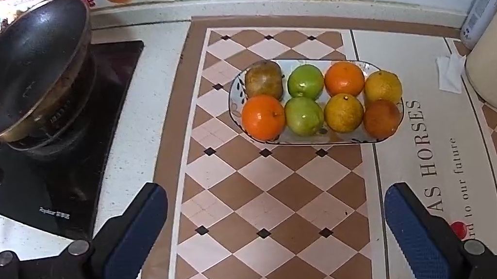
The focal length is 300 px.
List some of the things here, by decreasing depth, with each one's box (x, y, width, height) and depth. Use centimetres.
- orange fruit: [324, 61, 40, 35], 44.4 cm
- green apple: [287, 64, 37, 36], 44.0 cm
- brown round fruit: [245, 61, 38, 39], 42.7 cm
- yellow round fruit: [364, 70, 38, 34], 42.3 cm
- green apple: [285, 96, 39, 41], 40.8 cm
- yellow round fruit: [324, 93, 40, 40], 40.6 cm
- orange fruit: [241, 95, 45, 46], 39.5 cm
- orange fruit: [363, 99, 39, 41], 38.6 cm

